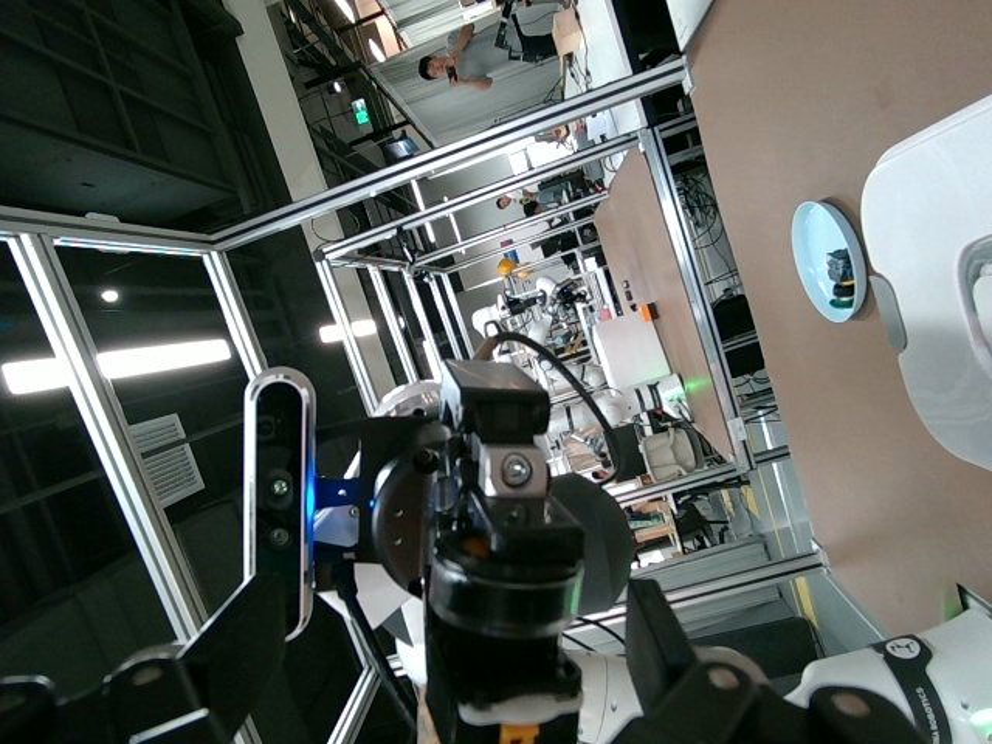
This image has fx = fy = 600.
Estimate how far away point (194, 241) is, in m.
1.347
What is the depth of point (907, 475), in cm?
85.8
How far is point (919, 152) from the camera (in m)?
0.371
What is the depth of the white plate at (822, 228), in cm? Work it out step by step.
Real size ≈ 17.3 cm
Edges: (815, 202), (844, 320)
Size in the image = sqrt((844 - 815)^2 + (320 - 202)^2) = 122 px
Depth = focal length * real size / size in the image = 600 * 17.3 / 122 = 85.1 cm
